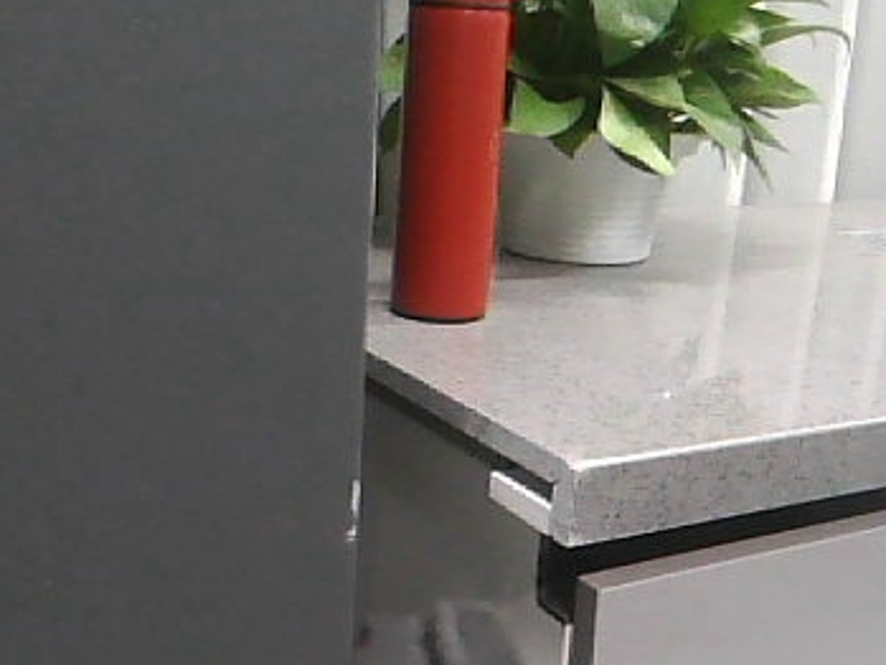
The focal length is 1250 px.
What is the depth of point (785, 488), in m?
0.730
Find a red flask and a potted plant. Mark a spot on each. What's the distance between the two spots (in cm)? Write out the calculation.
Red flask: pixel (450, 138), depth ~ 85.8 cm
Potted plant: pixel (615, 11), depth ~ 96.9 cm
Offset in the image plane ~ 17.5 cm
Depth offset = 96.9 - 85.8 = 11.1 cm
Distance = sqrt(offset in the image plane**2 + depth offset**2) = sqrt(17.5**2 + 11.1**2) = 20.7 cm
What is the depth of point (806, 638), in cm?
75.4
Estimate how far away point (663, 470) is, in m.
0.674
